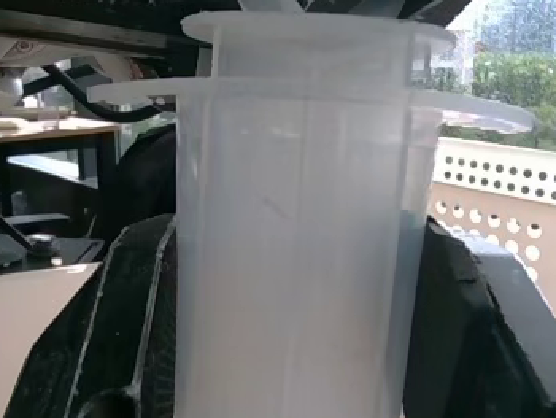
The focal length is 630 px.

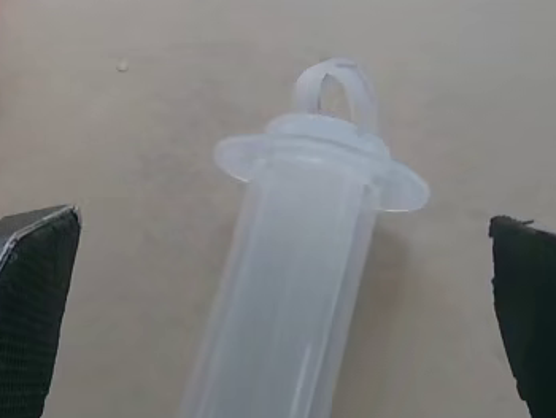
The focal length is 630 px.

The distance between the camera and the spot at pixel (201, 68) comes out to 8.2 inches.
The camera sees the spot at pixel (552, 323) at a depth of 3.4 inches.
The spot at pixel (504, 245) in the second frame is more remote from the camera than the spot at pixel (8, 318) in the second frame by 1.3 inches.
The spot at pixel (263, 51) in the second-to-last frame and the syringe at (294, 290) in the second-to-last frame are 1.2 inches apart.
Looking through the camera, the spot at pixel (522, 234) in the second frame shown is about 3.8 inches away.
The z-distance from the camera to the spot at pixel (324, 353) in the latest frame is 6.0 inches.
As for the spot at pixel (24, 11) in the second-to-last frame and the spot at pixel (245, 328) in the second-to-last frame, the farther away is the spot at pixel (24, 11) in the second-to-last frame.
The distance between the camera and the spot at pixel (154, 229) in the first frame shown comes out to 3.6 inches.
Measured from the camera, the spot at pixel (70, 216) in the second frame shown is 3.8 inches away.
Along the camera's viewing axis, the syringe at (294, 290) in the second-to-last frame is 3.3 inches out.
